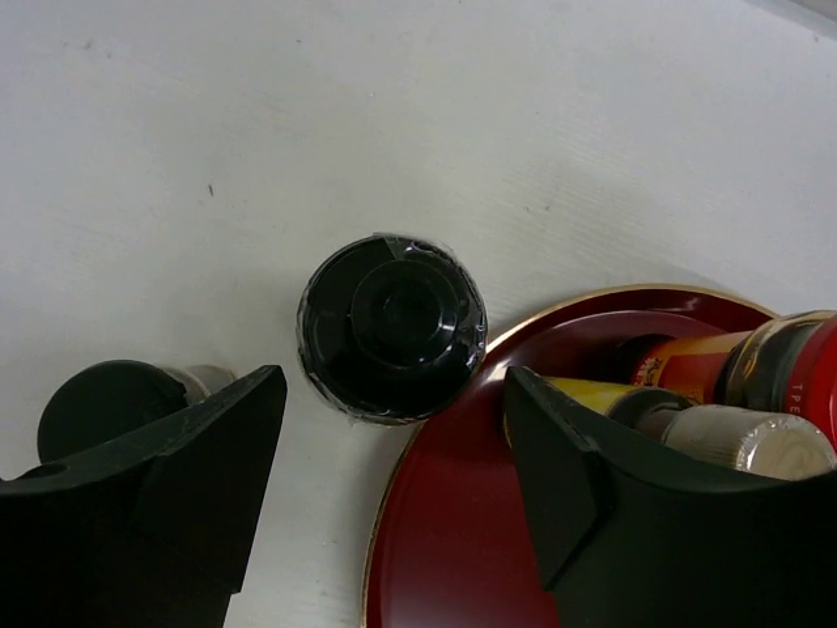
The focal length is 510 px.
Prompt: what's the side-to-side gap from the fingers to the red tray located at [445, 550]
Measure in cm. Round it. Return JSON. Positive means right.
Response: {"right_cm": 2}

